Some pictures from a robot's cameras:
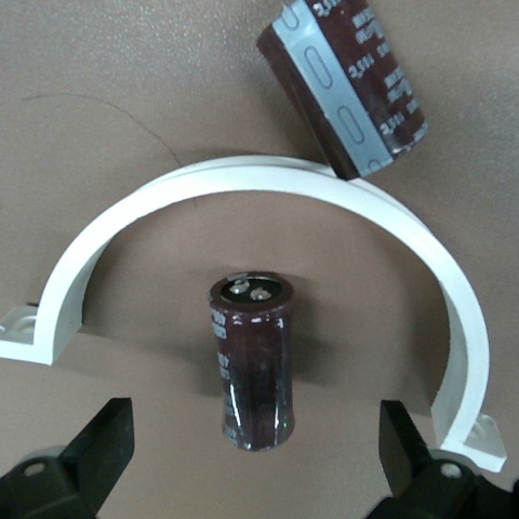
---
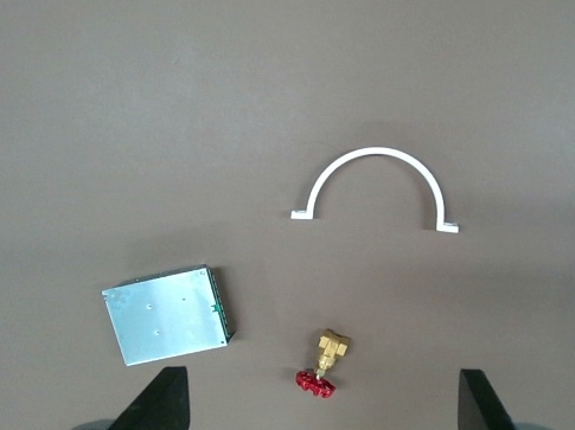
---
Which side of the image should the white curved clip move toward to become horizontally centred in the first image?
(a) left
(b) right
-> (b)
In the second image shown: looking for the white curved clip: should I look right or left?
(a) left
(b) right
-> (b)
